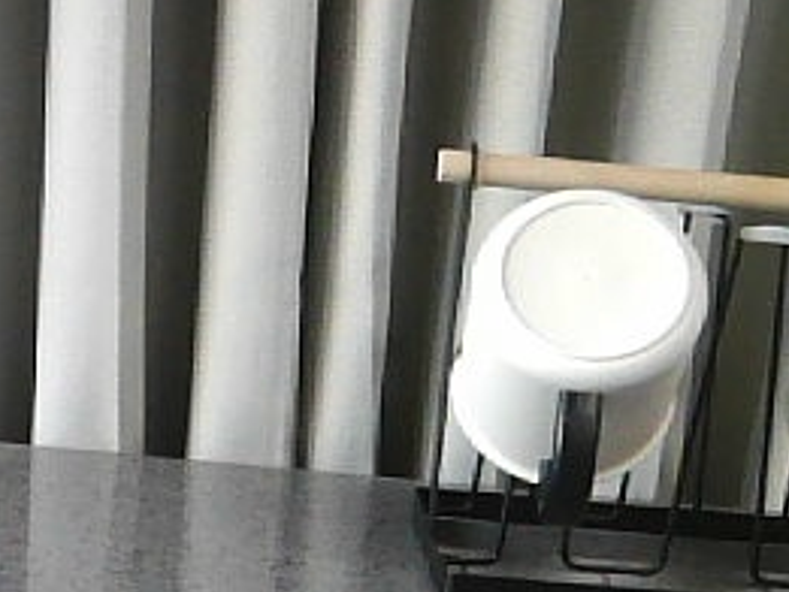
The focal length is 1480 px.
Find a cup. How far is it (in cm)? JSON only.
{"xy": [587, 282], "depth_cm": 55.3}
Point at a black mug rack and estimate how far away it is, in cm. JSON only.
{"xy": [512, 542], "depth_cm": 65.9}
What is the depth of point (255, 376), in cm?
78.1
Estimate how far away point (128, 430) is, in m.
0.80
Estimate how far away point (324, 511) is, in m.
0.72
